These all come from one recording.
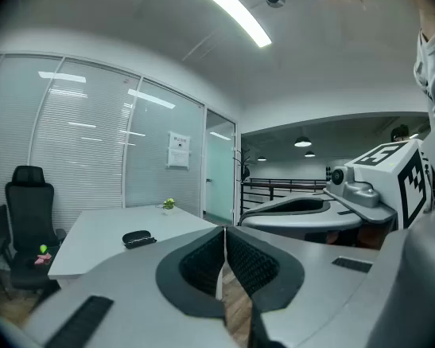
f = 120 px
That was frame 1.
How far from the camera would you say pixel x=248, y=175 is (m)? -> 2.35
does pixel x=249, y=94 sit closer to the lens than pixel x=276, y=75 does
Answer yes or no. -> no
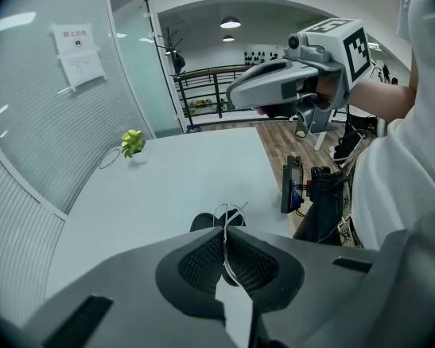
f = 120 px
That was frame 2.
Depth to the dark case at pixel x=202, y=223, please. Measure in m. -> 0.29
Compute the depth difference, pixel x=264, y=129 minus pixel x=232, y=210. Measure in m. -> 1.61
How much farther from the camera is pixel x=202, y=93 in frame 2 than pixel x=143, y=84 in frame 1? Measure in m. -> 0.80
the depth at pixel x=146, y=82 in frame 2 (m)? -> 1.27
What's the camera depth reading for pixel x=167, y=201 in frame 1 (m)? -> 1.06
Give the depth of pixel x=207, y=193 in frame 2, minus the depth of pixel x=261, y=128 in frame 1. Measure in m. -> -1.87
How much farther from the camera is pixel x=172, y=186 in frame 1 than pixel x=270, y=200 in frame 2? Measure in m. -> 1.22
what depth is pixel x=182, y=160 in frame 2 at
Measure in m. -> 0.49
